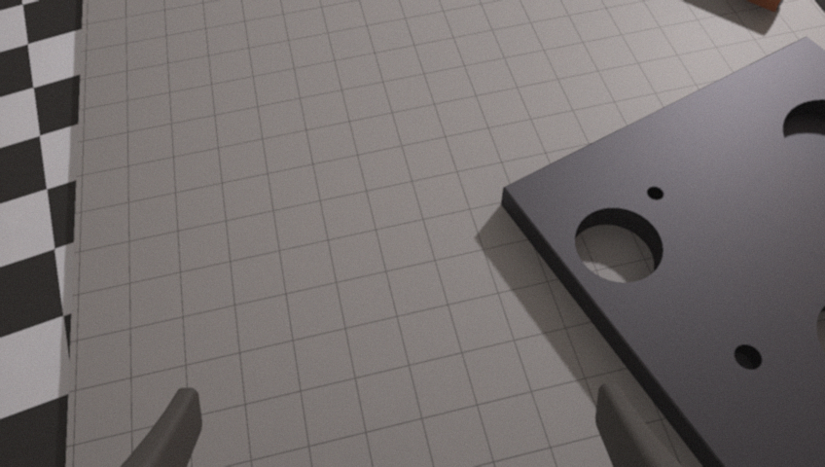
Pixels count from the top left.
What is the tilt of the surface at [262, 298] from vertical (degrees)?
Approximately 90 degrees.
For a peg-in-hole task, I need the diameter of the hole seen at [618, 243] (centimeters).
Approximately 3 centimetres.
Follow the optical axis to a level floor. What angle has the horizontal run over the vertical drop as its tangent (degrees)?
Approximately 31 degrees.
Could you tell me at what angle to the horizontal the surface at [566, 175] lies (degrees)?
Approximately 0 degrees.
